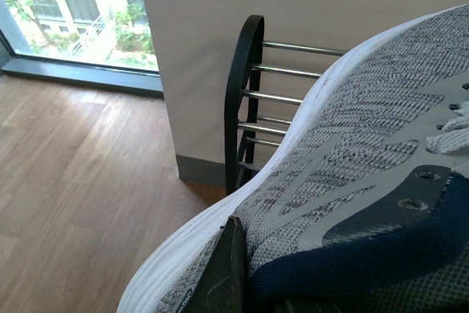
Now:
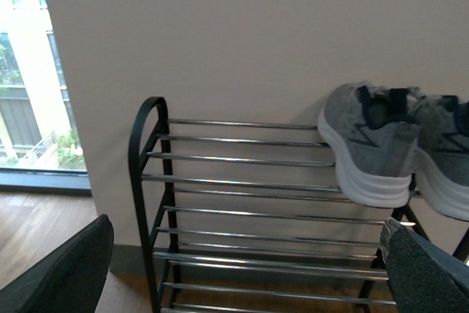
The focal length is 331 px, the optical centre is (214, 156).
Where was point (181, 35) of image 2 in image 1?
out of view
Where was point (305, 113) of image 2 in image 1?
hidden
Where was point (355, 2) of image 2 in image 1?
out of view
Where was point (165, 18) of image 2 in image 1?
out of view
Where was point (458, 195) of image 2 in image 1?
out of view
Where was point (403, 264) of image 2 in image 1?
on the gripper
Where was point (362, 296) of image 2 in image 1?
hidden
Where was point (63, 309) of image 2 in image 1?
on the gripper
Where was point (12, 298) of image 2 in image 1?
on the gripper
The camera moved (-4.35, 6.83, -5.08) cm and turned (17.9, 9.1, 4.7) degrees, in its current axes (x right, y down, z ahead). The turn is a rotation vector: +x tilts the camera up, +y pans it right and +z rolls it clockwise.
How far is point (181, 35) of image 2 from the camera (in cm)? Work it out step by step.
In image 1: out of view, so can't triangulate
Estimated depth ≈ 53.7 cm
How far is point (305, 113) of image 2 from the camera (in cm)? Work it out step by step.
In image 1: hidden, so can't triangulate
Estimated depth ≈ 57.5 cm
